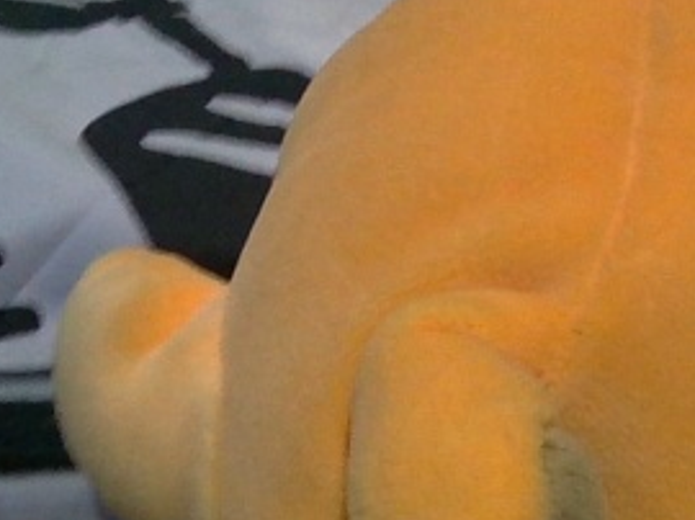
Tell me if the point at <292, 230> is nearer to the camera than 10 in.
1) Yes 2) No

1

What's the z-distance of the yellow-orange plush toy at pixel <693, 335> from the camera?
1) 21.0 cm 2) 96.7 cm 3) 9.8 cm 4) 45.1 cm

3

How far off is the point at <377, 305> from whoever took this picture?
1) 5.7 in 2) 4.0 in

2

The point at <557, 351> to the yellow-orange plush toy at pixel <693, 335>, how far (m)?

0.015 m

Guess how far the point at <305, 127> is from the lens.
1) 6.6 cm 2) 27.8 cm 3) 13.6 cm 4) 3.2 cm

3

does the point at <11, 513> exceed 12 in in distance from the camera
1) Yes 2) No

2

